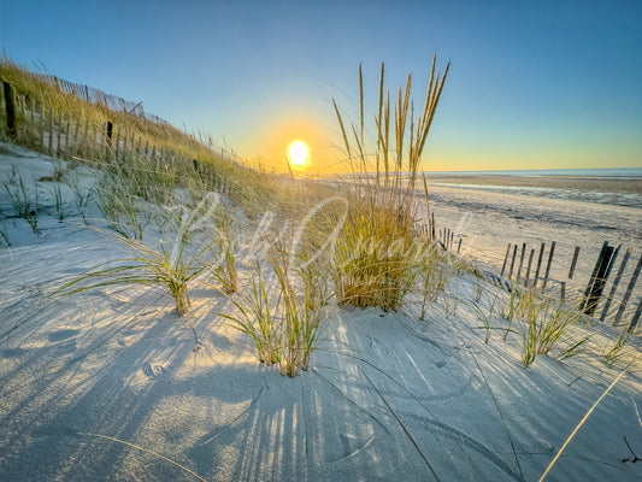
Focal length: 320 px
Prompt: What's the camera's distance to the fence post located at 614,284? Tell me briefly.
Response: It's about 9.5 feet away.

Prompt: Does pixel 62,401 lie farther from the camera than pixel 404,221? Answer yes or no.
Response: no

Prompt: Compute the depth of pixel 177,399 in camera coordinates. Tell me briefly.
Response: The depth is 4.7 feet.

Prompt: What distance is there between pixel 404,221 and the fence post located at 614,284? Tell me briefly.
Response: I get 7.3 feet.

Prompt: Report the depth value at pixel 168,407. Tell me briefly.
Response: 4.6 feet, roughly.

